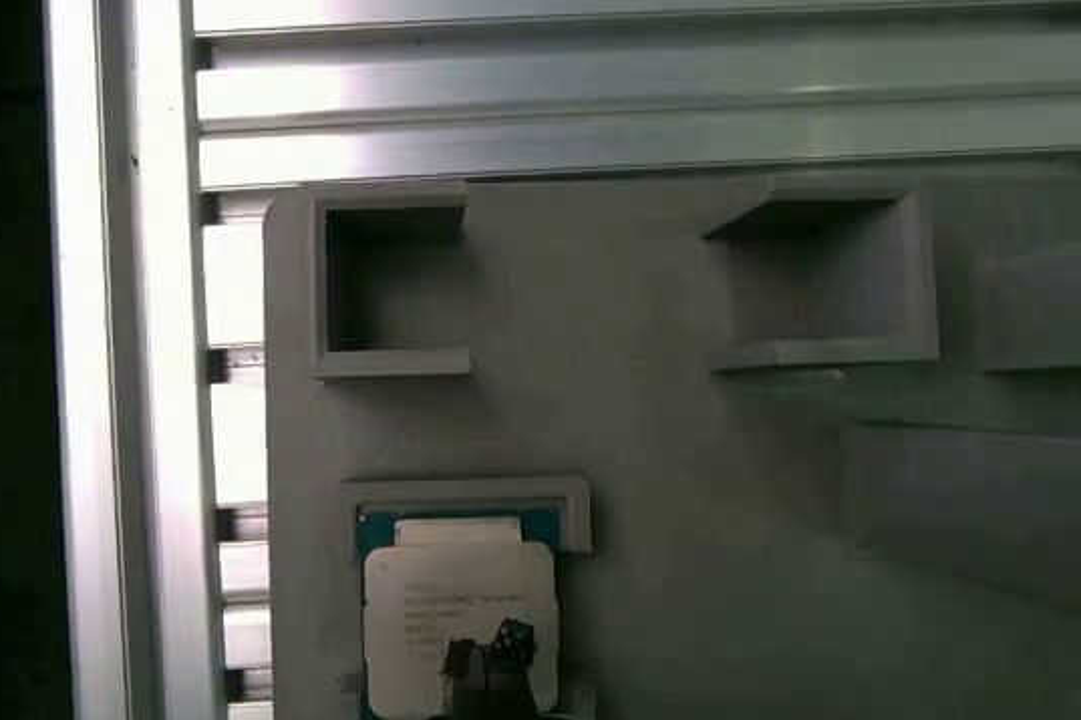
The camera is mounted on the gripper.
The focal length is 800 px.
Operator: Planning a pinch grasp: is the grey holder at (x=828, y=260) narrower than the 7 cm finger gap? (yes/no)
Robot: Yes.
Operator: How much distance separates the camera from the grey holder at (x=828, y=260)? [cm] Roughly is fine. Just the number.
Robot: 19
